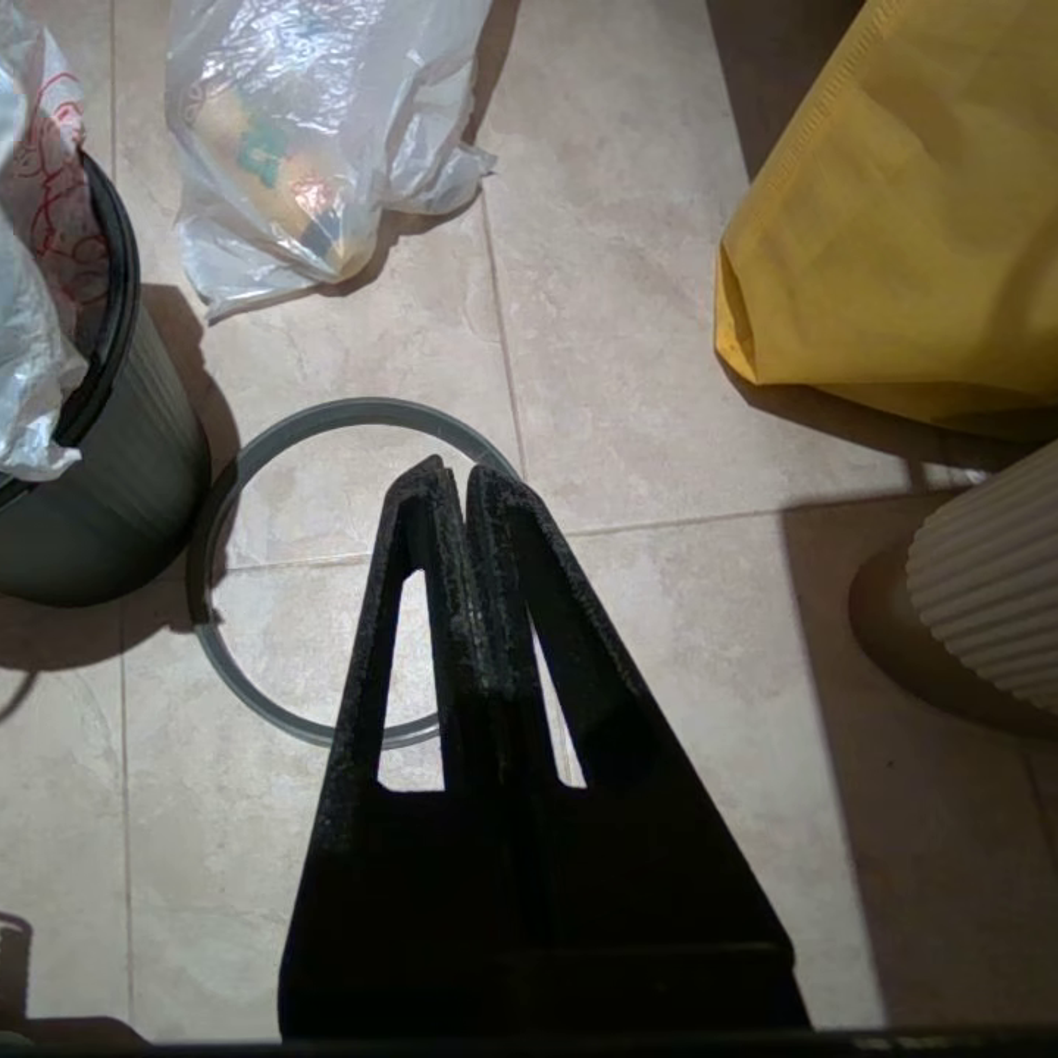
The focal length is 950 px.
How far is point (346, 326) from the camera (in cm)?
72.9
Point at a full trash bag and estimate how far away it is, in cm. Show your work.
Position in the image: (300, 134)
Endpoints: (180, 160), (491, 160)
Size in the image = 491 - 180 = 311 px
True size ≈ 23.7 cm
Distance = focal length · true size / size in the image = 950 · 23.7 / 311 = 72.4 cm
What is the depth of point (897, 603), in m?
0.584
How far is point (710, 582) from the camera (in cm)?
66.1
